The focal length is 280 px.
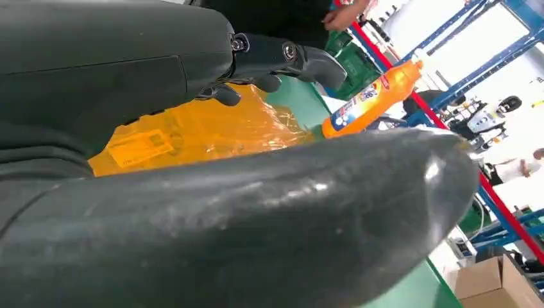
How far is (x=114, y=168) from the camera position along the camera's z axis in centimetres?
29.1

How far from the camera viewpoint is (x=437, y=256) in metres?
0.801

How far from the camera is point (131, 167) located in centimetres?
30.6

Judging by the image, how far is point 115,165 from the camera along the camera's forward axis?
0.964 feet
